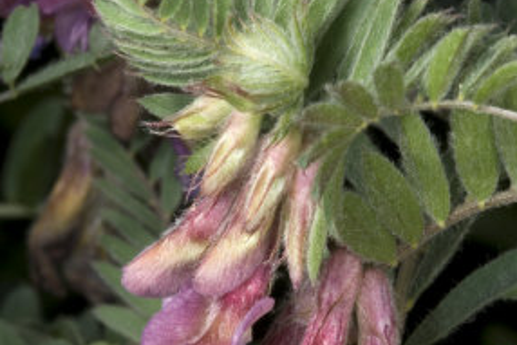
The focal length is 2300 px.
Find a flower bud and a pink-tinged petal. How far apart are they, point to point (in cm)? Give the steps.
Flower bud: pixel (299, 221), depth ≈ 19.8 cm
Pink-tinged petal: pixel (232, 322), depth ≈ 20.4 cm
Offset in the image plane ≈ 1.1 cm
Depth offset = 20.4 − 19.8 = 0.6 cm
Distance = √(offset in the image plane² + depth offset²) = √(1.1² + 0.6²) = 1.3 cm
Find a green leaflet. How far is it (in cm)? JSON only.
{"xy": [479, 293], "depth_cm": 22.2}
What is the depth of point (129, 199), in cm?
26.5
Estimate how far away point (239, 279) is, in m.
0.201
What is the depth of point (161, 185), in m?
0.265
